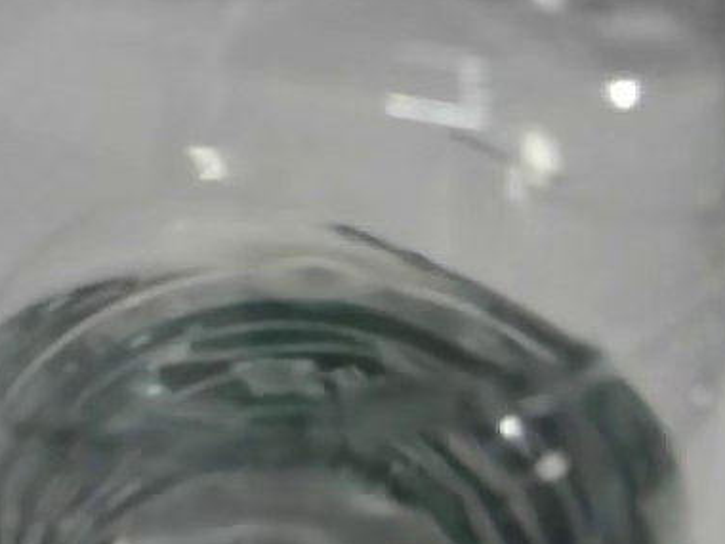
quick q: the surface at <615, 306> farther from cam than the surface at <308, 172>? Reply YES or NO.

NO.

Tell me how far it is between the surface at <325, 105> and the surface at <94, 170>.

11.6 cm.

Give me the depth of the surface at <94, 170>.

33.6 cm.

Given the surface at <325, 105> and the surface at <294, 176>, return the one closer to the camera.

The surface at <294, 176>.

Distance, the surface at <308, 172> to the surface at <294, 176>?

0.7 cm.

